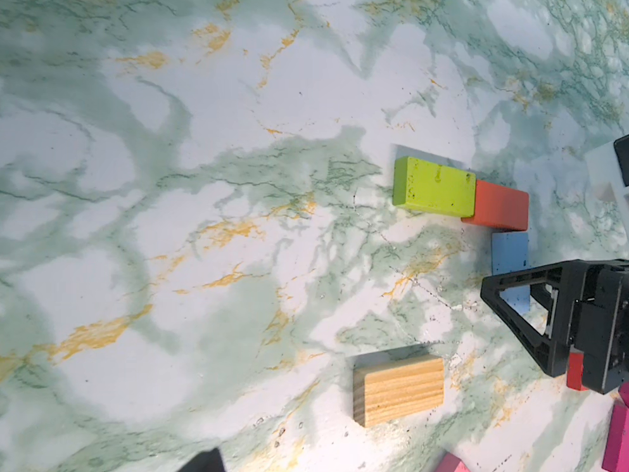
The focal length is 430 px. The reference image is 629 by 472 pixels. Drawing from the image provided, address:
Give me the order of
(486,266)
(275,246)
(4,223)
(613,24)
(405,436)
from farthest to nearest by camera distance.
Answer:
1. (613,24)
2. (486,266)
3. (405,436)
4. (275,246)
5. (4,223)

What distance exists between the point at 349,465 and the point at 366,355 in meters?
0.061

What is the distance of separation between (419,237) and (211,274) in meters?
0.133

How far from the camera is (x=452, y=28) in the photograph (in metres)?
0.301

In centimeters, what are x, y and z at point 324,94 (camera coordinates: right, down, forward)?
(0.8, -7.9, 25.8)

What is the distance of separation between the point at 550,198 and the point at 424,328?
0.174 metres

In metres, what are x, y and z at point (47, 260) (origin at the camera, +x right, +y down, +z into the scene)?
(-0.105, 0.009, 0.207)

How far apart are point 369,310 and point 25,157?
0.176m

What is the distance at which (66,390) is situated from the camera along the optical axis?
0.209 metres

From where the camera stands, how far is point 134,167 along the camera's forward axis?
22.0 centimetres

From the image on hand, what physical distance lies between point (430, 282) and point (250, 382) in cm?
12.9

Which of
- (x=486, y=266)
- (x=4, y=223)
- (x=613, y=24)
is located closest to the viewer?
(x=4, y=223)

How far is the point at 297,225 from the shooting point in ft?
0.818

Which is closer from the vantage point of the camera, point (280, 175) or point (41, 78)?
point (41, 78)

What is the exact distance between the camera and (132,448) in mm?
217

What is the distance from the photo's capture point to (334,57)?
0.262 metres

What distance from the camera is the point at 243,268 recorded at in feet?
0.779

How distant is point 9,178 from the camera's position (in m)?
0.204

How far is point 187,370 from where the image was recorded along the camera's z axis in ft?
0.743

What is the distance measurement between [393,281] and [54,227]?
0.172m

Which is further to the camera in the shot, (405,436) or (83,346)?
(405,436)

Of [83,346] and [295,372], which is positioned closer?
[83,346]

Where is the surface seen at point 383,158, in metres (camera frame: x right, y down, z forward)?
(0.047, -0.047, 0.274)
